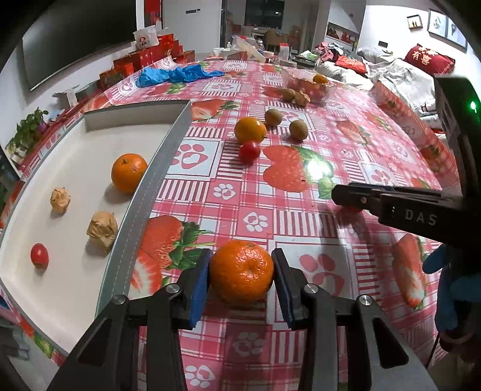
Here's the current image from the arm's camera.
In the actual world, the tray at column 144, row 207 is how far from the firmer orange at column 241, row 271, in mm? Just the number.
93
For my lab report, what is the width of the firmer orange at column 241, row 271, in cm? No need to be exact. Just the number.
4
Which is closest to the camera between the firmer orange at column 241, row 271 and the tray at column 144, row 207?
firmer orange
